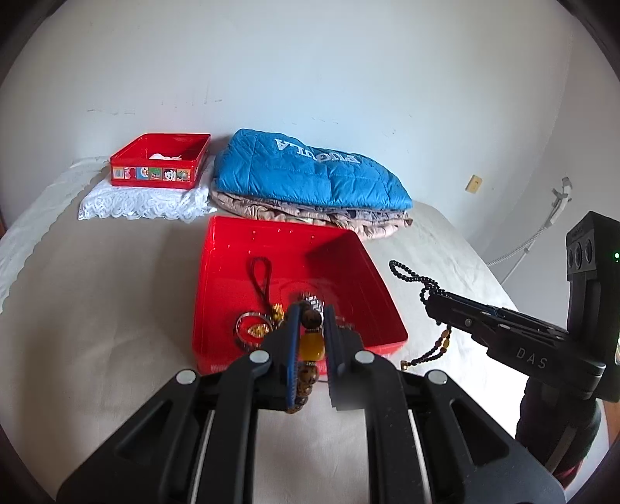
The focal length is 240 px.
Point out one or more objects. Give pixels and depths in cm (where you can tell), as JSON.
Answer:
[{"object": "metal watch band", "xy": [314, 301]}, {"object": "white lace cloth", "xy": [143, 202]}, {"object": "smaller red tin", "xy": [161, 163], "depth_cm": 41.5}, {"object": "amber bead", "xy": [311, 347], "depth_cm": 11.1}, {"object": "dark cord charm", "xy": [262, 279]}, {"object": "ring", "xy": [250, 330]}]

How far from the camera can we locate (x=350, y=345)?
8.7 cm

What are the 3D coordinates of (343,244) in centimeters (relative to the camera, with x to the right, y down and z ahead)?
(5.9, -2.0, 43.8)

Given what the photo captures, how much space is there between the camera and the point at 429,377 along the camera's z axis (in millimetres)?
63

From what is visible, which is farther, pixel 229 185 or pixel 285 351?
pixel 229 185

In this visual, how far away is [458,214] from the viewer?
1042 millimetres

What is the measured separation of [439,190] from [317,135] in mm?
602

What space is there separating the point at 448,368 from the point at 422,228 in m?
0.491

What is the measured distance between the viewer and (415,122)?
2.311 feet

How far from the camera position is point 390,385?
0.198 ft

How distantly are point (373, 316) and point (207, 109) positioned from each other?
68.9 cm

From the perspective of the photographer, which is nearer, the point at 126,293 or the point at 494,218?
the point at 126,293

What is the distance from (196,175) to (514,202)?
1683mm

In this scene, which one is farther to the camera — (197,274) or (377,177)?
(377,177)

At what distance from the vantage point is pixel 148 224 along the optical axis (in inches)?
14.95

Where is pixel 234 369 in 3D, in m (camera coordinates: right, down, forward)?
(-0.025, 0.037, 0.068)

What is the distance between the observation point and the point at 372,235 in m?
0.532

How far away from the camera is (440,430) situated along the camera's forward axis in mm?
43
